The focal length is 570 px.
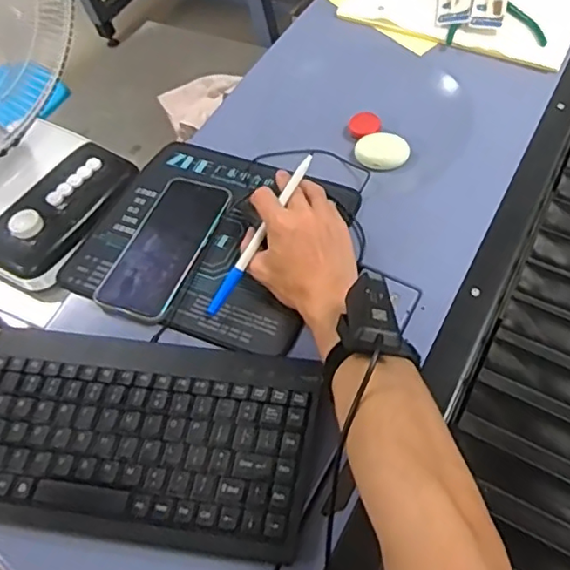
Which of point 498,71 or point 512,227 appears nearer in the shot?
point 512,227

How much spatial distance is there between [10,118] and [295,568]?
0.726 m

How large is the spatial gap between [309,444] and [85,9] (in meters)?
2.125

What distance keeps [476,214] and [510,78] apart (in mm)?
212

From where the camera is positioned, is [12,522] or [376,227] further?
[376,227]

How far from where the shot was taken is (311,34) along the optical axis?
2.378ft

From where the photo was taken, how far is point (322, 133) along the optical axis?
2.239 feet

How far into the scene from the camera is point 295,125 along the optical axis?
2.254ft

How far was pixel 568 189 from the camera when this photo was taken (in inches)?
22.28

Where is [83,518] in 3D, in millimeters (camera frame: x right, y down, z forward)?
(-145, 168, 475)

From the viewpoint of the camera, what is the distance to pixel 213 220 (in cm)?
60.0

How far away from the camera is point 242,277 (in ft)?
1.813

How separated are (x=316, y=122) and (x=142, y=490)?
0.433m

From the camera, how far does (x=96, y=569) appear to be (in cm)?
46.7

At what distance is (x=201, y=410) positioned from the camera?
0.491 meters

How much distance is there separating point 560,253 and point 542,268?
2.7 centimetres

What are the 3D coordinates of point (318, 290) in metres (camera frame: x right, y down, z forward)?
(0.030, 0.003, 0.498)

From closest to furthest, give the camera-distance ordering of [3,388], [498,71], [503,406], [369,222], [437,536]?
[437,536], [503,406], [3,388], [369,222], [498,71]

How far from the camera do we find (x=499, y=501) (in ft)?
1.488

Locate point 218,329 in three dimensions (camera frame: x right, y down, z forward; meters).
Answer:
(-0.058, 0.039, 0.551)

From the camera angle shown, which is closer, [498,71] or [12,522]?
[12,522]

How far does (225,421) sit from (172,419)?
0.142 ft

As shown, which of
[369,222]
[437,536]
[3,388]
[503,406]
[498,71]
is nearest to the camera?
[437,536]
